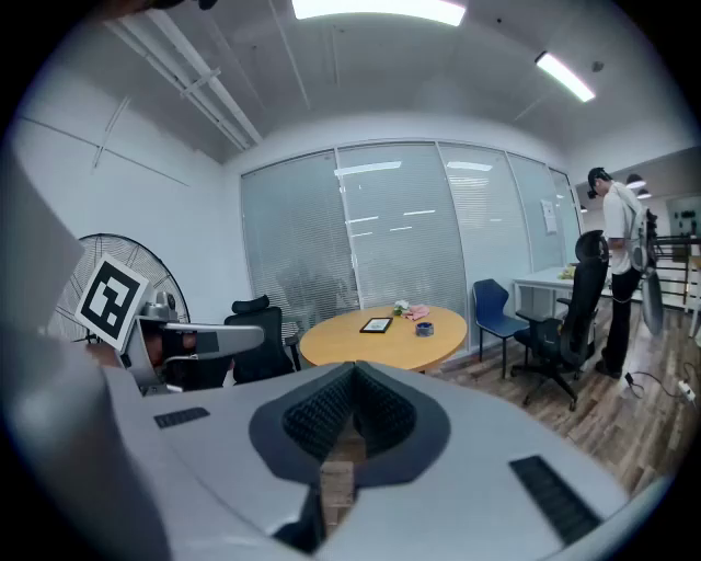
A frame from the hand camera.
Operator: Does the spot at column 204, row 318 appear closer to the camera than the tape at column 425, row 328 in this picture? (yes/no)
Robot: no
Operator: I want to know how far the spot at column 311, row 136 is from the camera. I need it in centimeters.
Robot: 141.3 cm
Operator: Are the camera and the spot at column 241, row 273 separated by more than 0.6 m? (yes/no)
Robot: yes
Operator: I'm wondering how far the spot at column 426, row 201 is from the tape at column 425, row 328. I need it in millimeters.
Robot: 1282 mm
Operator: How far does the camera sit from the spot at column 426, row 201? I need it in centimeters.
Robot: 144.5 cm
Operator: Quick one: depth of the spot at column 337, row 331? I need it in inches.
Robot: 40.1 in
